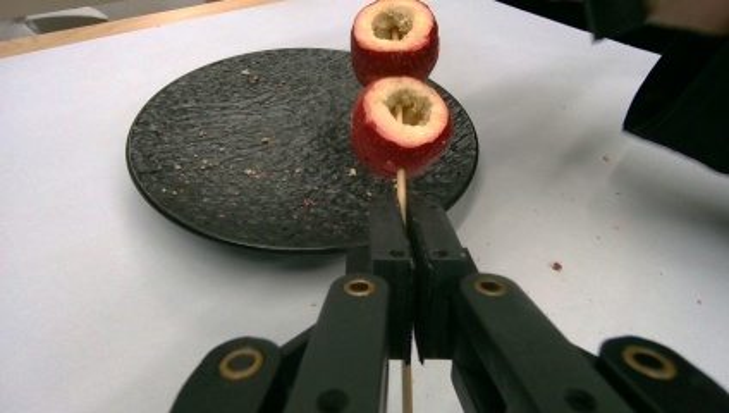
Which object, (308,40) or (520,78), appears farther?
(308,40)

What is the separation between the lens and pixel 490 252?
199 mm

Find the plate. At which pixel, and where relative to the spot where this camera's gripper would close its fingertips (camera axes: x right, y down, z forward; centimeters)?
(232, 147), offset (-9.0, -4.2, 11.5)

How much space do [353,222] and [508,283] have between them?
4.68 inches

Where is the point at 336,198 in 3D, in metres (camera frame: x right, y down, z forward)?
(-0.014, -0.004, 0.203)

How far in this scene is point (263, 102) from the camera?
264mm

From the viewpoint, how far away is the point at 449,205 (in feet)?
0.630

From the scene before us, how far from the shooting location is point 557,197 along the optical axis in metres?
0.233

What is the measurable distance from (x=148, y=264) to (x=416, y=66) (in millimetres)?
152

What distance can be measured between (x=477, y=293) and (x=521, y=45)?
416 mm

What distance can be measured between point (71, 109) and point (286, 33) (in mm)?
206

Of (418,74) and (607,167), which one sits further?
(607,167)

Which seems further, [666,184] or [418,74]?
[666,184]

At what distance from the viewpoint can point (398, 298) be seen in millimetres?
78

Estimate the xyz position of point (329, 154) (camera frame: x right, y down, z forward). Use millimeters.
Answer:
(-21, -32, 232)

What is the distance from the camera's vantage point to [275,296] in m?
0.171

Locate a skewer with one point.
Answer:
[401,184]

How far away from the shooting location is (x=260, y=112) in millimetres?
256

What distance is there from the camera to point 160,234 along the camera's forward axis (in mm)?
191
